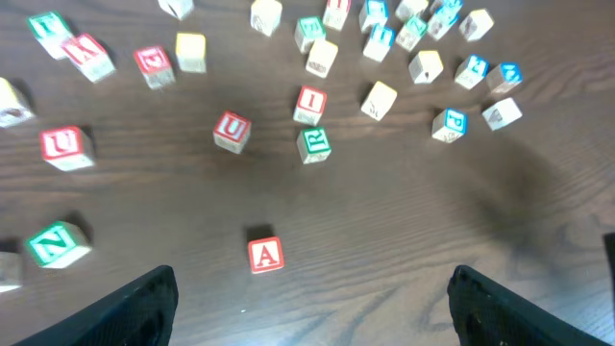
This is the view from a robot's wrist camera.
If the image were mirrored left-to-right, which side would the cube located at (67,148) be on relative to the red-edged block located at (263,248), left or right?
=> Right
A graduated filter darkens the photo progressively toward its top edge. Which of the cube located at (67,148) or the green block located at (59,245) gets darkened more?
=> The cube
If I put my fingers on the right side of the cube located at (67,148), from the camera's view, are they between the cube located at (67,148) and the red-edged block located at (263,248)?
=> Yes
If an object sitting exactly at the photo's centre swapped places with the green block located at (59,245), which way would that object move, left or right?
=> Left
To get closer to the green block located at (59,245), which way should the gripper slide sideways in the camera's view, left or right?
=> Left
